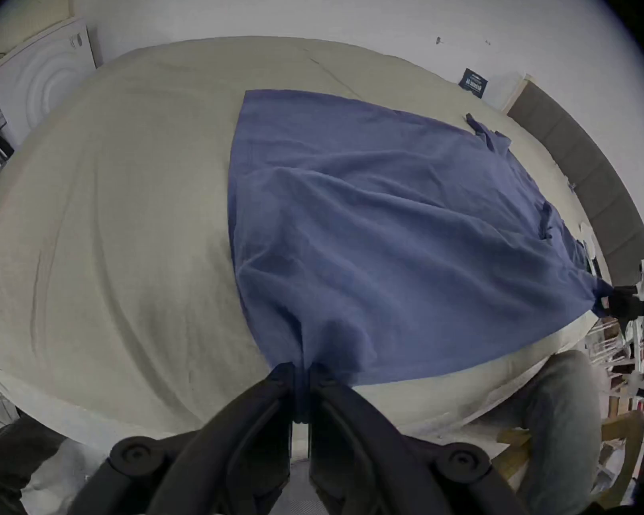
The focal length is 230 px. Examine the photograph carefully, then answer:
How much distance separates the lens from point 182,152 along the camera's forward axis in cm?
18.5

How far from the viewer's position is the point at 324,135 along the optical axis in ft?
0.801

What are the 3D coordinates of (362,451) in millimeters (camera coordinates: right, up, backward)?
(13, -57, -50)

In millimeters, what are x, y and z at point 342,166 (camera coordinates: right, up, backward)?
(22, 97, -228)

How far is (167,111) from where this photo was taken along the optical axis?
0.692 feet

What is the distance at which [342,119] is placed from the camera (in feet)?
0.864

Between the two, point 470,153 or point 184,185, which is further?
point 470,153

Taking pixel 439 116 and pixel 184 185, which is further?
pixel 439 116

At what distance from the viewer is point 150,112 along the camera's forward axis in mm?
207

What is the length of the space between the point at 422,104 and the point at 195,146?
439 millimetres

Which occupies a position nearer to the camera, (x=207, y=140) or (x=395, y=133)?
(x=207, y=140)

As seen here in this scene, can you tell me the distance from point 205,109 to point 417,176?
0.277 m

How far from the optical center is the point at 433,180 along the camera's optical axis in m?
0.260

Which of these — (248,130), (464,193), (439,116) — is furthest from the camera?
(439,116)

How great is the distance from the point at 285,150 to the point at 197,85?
8.83 inches

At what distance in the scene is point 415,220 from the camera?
226mm

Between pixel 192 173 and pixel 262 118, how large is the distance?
0.112 metres

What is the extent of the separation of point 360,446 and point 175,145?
0.275m

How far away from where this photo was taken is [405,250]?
217 millimetres

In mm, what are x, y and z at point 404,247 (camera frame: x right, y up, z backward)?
(82, 11, -217)

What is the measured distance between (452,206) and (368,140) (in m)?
0.134

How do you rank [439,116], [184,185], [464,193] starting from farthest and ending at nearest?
[439,116]
[464,193]
[184,185]

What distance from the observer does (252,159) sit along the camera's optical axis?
204 millimetres
